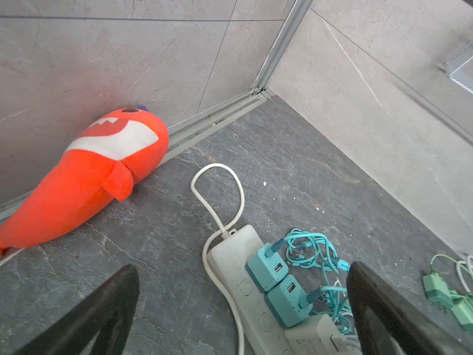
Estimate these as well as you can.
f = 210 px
Which horizontal direction in the frame leads the white power strip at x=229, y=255 to the green plug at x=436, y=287?
right
Can you tell me if the green plug is narrow enough for a gripper that opens to 10 centimetres? Answer yes or no.
yes
Depth relative to the camera, the white power strip vs the green plug: closer or farther?
closer
